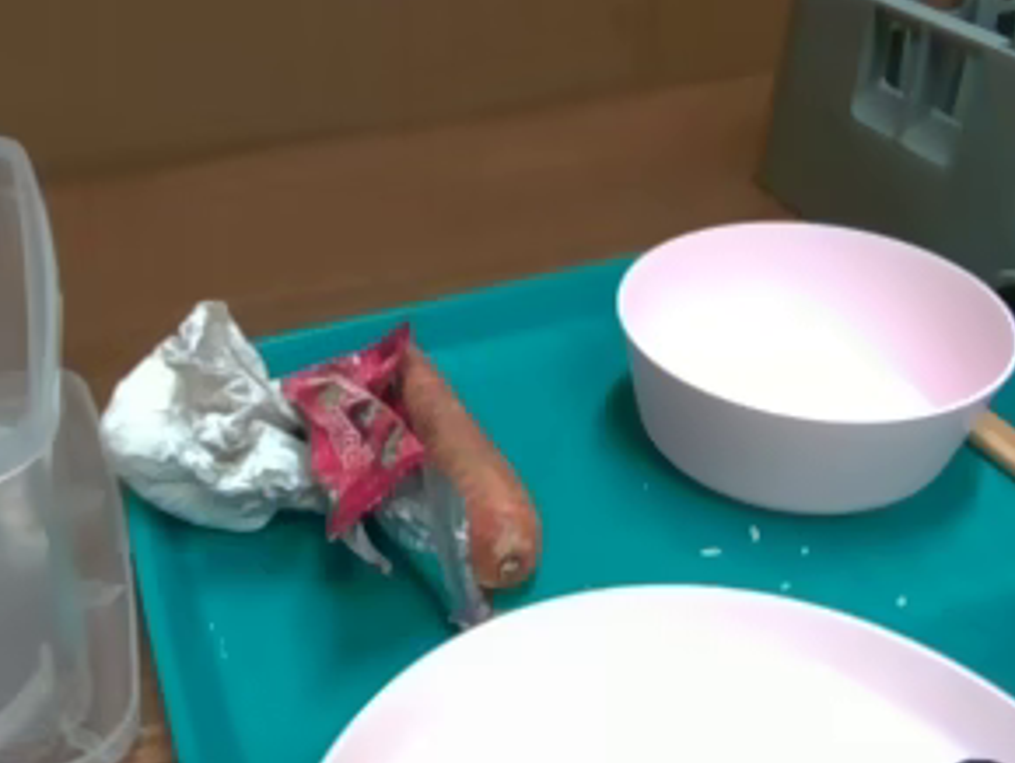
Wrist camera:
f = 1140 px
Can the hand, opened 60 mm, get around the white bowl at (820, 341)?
No
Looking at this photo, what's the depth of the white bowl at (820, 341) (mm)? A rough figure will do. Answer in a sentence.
The picture puts the white bowl at (820, 341) at a depth of 391 mm.
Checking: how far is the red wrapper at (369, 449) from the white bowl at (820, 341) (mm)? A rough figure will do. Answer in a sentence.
The segment joining the red wrapper at (369, 449) and the white bowl at (820, 341) has a length of 179 mm.
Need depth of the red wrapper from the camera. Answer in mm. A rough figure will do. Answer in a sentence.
From where the picture was taken, the red wrapper is about 306 mm away.
